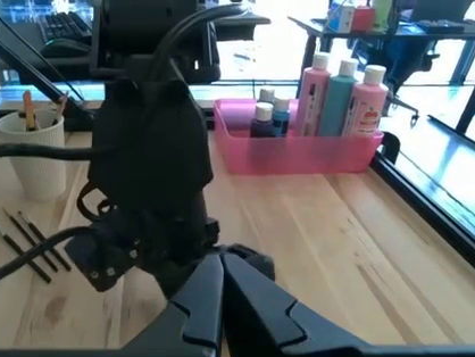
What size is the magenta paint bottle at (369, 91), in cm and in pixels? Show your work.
Actual span ~ 10.2 cm
Endpoints: (359, 136), (376, 66)
Span in the image = sqrt((376 - 359)**2 + (136 - 66)**2) = 72 px
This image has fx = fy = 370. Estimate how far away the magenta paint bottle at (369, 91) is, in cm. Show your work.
Distance from the camera = focal length * actual span / span in the image = 370 * 10.2 / 72 = 52.4 cm
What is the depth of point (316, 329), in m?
0.063
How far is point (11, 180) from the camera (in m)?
0.561
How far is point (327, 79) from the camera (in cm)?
59.7
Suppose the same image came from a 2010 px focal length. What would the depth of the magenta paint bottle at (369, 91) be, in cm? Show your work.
Distance from the camera = focal length * actual span / span in the image = 2010 * 10.2 / 72 = 284.8 cm
